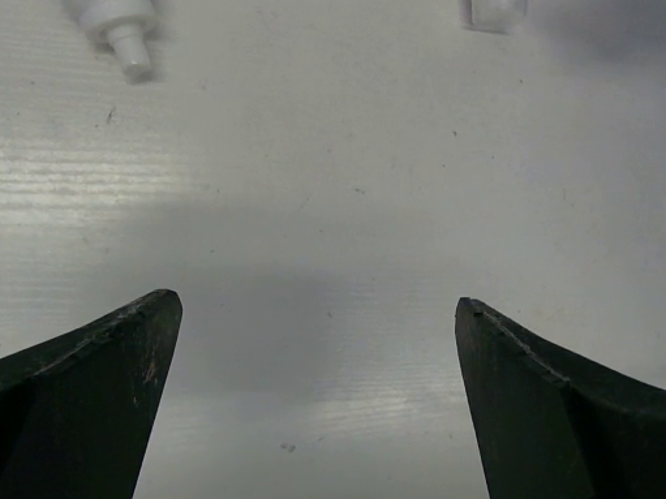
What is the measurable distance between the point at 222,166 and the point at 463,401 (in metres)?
0.222

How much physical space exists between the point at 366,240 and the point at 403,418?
4.72 inches

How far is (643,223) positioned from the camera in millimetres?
394

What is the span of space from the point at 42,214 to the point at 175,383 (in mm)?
112

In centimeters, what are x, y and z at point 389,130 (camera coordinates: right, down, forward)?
(3.5, -7.3, 31.6)

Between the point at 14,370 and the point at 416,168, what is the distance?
27.0 centimetres

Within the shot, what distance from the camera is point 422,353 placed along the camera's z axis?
0.335 m

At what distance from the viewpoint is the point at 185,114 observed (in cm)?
27.5

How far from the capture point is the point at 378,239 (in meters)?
0.318

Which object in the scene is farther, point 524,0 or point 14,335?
point 524,0

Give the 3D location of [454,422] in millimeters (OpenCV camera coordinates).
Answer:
(82, 118, 347)

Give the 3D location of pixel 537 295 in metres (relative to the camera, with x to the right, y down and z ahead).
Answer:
(0.146, 0.033, 0.363)

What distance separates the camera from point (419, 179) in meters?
0.325

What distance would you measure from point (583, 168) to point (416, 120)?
141mm

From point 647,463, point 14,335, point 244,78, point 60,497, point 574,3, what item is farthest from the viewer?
point 574,3

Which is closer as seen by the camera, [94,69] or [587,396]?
[587,396]

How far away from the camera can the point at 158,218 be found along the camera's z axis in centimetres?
27.3

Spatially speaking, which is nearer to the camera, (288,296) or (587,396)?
(587,396)

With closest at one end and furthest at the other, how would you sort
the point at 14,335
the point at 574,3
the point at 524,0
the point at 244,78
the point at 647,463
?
the point at 647,463
the point at 14,335
the point at 244,78
the point at 524,0
the point at 574,3

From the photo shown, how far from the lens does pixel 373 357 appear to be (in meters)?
0.322

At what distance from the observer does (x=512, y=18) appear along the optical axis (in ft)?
1.039

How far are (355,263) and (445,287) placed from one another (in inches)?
2.61

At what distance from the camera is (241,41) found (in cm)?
28.2
